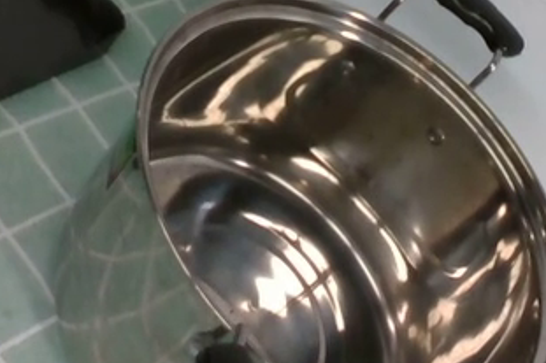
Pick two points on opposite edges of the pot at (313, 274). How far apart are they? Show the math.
Real size ≈ 24.3 cm
Edges: (58, 297), (545, 197)
Apparent size = √((545 − 58)² + (297 − 197)²) = 497 px
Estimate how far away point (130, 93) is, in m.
0.60
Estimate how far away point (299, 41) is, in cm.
54.8
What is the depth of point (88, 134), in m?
0.56
